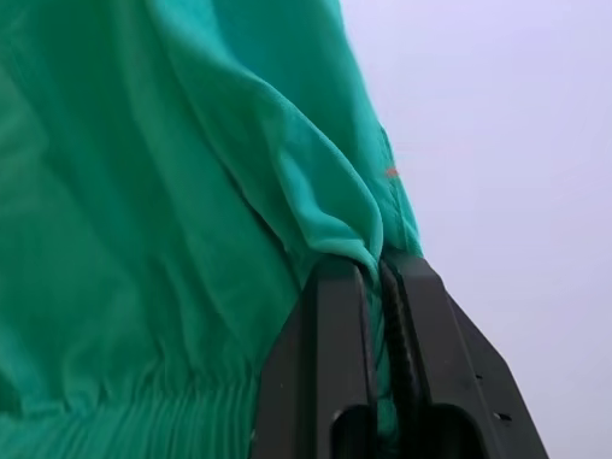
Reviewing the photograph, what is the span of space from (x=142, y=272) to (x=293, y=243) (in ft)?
0.118

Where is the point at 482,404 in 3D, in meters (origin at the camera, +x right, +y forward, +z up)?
(0.022, 0.060, -0.022)

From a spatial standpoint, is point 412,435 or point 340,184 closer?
point 412,435

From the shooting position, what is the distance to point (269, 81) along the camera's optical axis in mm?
102

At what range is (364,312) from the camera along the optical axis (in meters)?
0.072

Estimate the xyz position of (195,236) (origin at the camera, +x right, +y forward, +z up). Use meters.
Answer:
(-0.024, 0.104, -0.002)

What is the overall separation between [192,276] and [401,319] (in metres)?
0.051

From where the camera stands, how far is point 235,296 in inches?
4.06

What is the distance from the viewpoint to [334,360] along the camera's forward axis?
0.212 ft

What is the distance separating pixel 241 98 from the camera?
0.321 ft

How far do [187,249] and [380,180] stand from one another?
4.5 centimetres

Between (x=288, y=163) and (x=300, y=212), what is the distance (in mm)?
10

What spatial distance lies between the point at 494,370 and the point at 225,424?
2.17 inches

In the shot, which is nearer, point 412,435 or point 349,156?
point 412,435

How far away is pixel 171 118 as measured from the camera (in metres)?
0.108

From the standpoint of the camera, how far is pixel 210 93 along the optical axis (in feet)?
0.333

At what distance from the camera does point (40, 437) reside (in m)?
0.100

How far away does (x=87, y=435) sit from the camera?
0.099 meters

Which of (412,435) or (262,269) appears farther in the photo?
(262,269)

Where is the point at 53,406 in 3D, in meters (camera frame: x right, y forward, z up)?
(-0.055, 0.105, -0.039)
